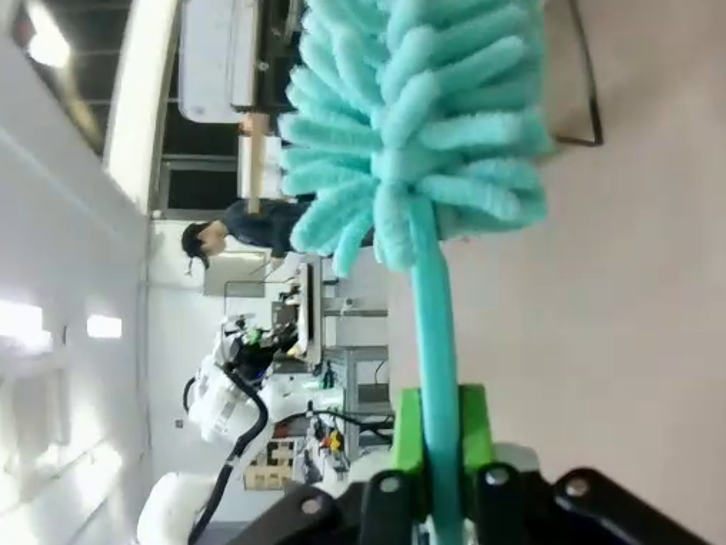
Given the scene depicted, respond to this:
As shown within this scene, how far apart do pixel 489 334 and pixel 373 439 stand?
2.005 metres

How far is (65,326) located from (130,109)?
2766 millimetres

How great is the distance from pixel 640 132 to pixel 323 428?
8.454 feet

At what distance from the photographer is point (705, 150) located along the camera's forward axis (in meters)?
0.337

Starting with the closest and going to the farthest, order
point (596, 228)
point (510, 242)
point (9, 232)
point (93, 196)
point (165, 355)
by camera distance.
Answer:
point (596, 228), point (510, 242), point (9, 232), point (93, 196), point (165, 355)

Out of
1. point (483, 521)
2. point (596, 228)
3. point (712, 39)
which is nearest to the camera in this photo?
point (483, 521)

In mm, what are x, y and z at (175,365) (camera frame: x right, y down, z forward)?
(-2149, 1055, 5629)

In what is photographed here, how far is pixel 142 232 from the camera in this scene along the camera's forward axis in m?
5.715

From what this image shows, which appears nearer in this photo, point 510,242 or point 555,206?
point 555,206

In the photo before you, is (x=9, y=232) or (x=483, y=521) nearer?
(x=483, y=521)

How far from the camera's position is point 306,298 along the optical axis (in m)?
2.451

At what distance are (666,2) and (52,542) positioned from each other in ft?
12.761

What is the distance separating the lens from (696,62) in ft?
1.092

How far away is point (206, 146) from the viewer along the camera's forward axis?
5951 mm

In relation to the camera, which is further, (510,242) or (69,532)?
(69,532)

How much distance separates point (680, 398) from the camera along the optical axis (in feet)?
1.193

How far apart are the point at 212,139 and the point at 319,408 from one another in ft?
14.608

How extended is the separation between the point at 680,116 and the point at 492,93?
0.336 m

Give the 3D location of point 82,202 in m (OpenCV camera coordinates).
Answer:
(-2.337, -0.585, 3.886)

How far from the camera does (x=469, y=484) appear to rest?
0.356 feet

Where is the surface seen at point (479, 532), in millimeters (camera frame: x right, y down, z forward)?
(21, 48, 86)

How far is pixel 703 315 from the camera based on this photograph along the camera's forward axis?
0.343 metres

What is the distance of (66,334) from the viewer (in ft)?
11.519
